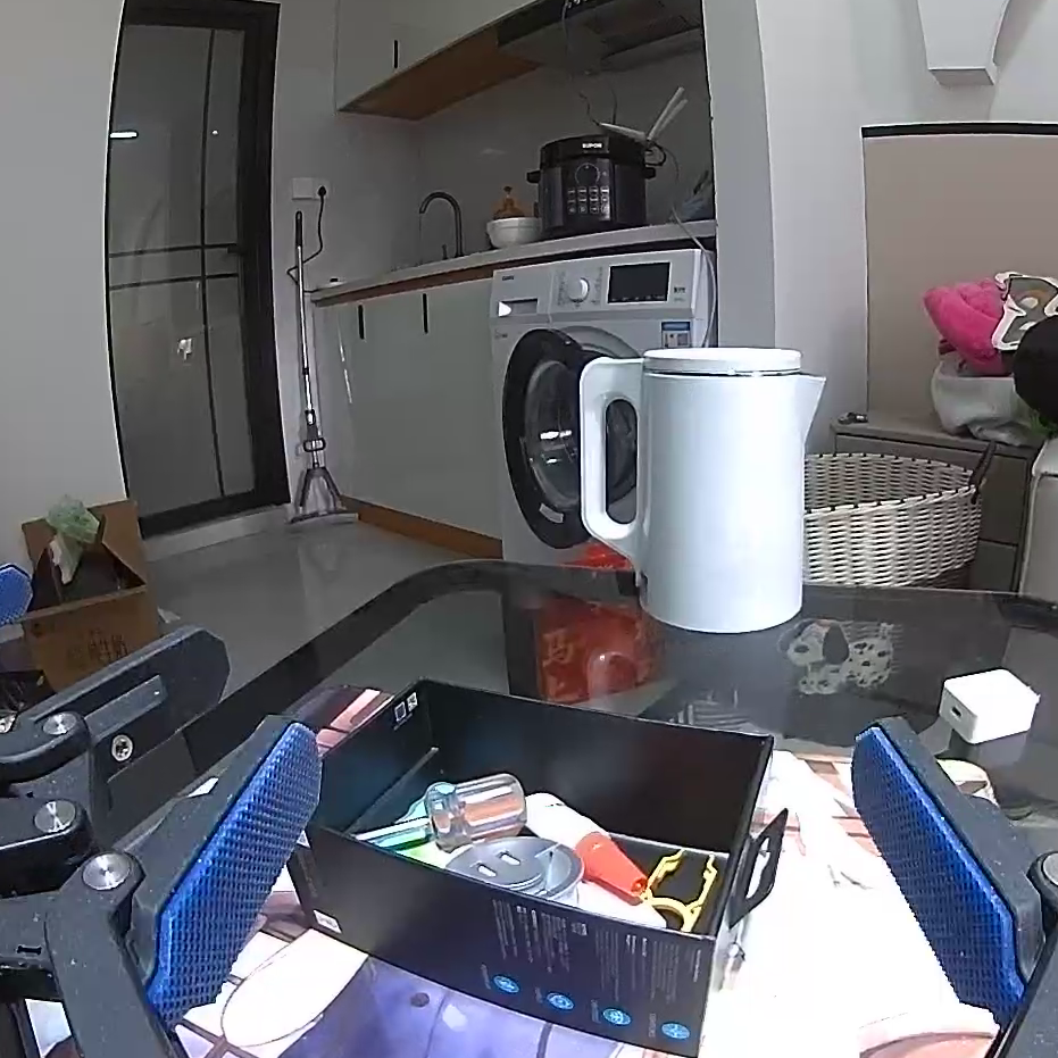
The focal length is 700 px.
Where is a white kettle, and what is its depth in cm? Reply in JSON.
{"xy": [709, 541], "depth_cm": 54.5}
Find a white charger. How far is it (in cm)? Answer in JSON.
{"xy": [986, 705], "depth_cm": 37.4}
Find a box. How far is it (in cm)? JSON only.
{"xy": [671, 788], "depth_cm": 30.0}
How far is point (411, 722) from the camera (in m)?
0.33
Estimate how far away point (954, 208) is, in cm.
136.8
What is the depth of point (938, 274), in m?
1.44
